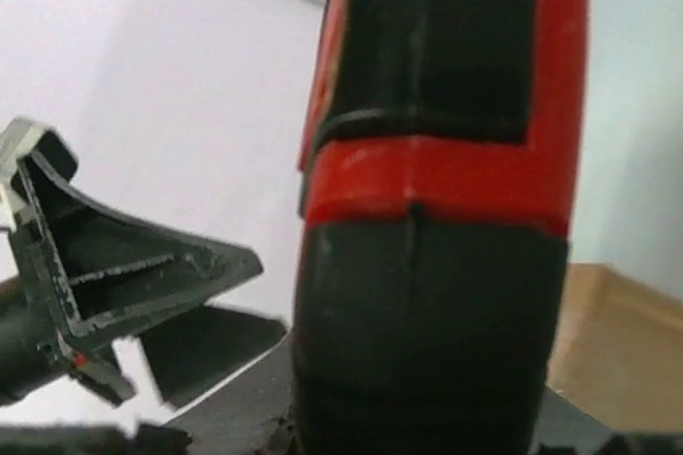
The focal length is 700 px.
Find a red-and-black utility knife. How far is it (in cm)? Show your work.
Location: (441, 136)
Edges: (302, 212), (565, 241)
Size in the image = √((565 − 302)² + (241 − 212)²) = 265 px
True size ≈ 2.0 cm
Depth = focal length × true size / size in the image = 700 × 2.0 / 265 = 5.3 cm
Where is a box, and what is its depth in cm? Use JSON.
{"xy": [656, 365], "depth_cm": 29.2}
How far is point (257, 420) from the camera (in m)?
0.080
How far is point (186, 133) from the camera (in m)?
0.820
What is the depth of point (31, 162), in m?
0.322
